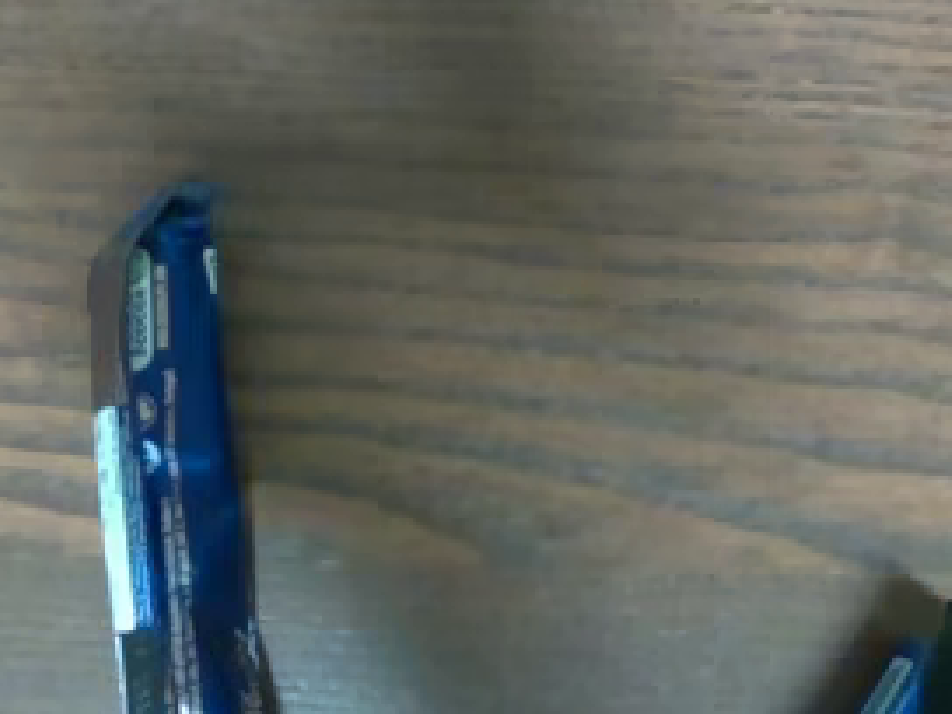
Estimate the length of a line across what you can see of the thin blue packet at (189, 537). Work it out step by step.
Physical size: about 2.9 cm
Edges: (105, 547), (251, 530)
Size in the image = sqrt((251 - 105)^2 + (547 - 530)^2) = 147 px
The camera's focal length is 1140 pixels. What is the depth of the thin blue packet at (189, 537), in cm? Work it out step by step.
Depth = focal length * physical size / size in the image = 1140 * 2.9 / 147 = 22.5 cm
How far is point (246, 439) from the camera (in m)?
0.24
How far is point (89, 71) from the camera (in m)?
0.27
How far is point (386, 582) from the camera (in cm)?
23.5
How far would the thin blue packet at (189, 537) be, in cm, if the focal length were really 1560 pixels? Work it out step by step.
Depth = focal length * physical size / size in the image = 1560 * 2.9 / 147 = 30.8 cm
